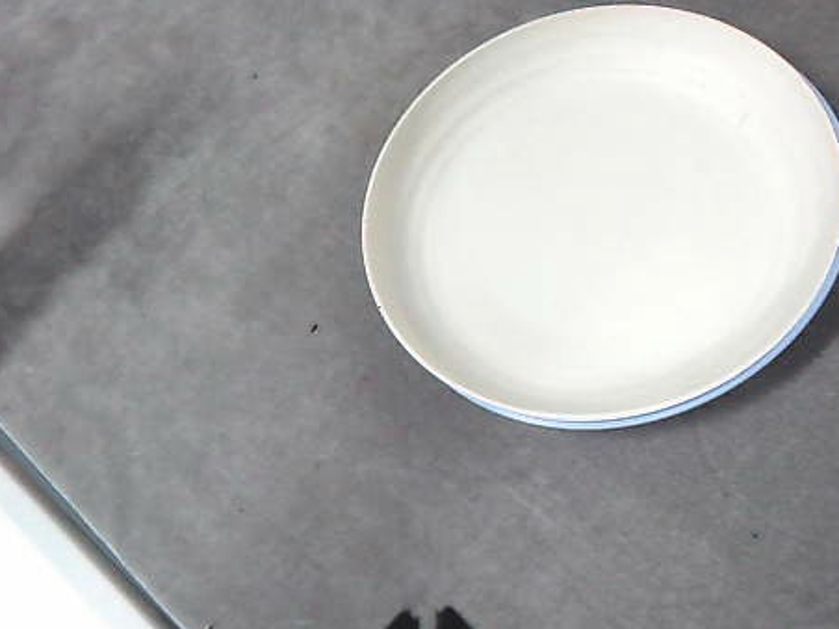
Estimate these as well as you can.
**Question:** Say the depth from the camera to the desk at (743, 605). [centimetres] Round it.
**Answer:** About 32 centimetres

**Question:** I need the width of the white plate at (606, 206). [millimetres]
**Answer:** About 197 millimetres

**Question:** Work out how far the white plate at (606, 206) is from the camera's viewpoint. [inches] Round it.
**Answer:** About 15 inches

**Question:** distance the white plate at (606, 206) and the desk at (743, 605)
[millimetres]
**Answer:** About 187 millimetres

